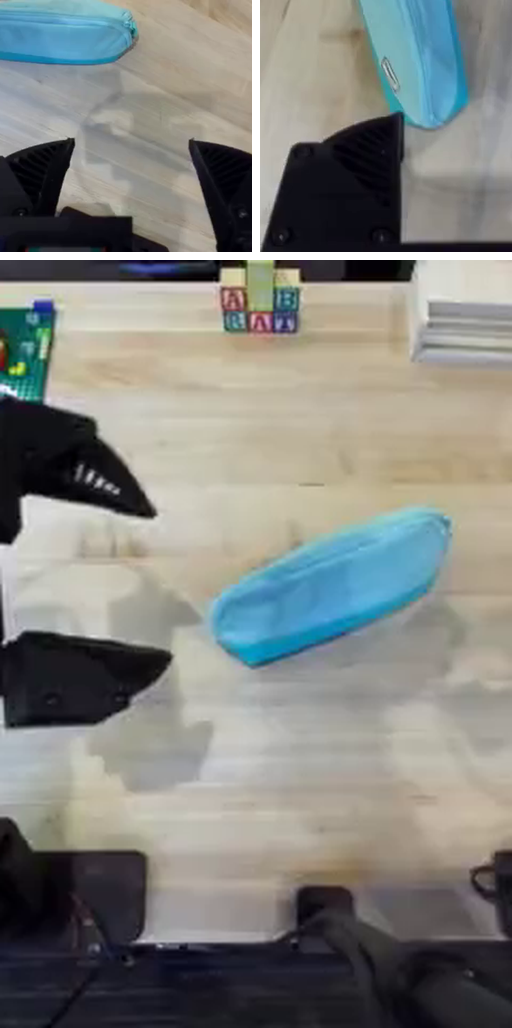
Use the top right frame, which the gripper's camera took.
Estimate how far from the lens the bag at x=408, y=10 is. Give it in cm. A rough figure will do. 34 centimetres
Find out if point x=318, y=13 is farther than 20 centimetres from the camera yep
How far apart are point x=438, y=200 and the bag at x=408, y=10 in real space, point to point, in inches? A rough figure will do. 7 inches
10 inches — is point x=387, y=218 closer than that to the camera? yep
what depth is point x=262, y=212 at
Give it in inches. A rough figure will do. 16 inches
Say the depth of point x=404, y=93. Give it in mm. 346 millimetres
